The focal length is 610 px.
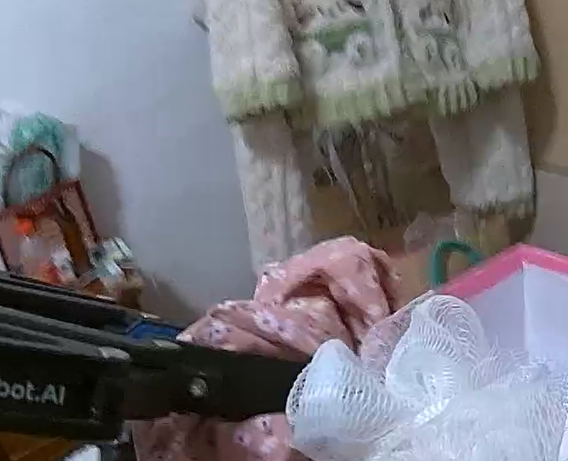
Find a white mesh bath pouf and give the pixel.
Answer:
(436, 416)

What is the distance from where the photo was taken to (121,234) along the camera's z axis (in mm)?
1488

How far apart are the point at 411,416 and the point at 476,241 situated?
1.07 m

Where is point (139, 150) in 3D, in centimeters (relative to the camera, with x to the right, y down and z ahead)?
(-35.4, -19.7, 146.8)

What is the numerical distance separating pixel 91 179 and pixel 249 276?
517 mm

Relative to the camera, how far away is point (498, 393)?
0.12 meters

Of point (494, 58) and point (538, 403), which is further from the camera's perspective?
point (494, 58)

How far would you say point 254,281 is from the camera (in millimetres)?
1692

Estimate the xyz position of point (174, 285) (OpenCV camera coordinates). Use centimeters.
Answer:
(-28.6, 13.3, 158.9)

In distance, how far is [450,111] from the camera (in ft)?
3.37

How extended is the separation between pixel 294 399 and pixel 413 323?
33 mm

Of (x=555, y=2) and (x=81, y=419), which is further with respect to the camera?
(x=555, y=2)

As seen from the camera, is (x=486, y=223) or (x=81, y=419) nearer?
(x=81, y=419)

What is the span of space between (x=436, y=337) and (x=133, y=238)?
143.0cm

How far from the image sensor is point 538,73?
1.00 m

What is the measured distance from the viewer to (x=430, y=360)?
0.13m

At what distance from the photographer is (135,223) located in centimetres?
150.3

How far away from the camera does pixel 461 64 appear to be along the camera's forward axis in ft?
3.33
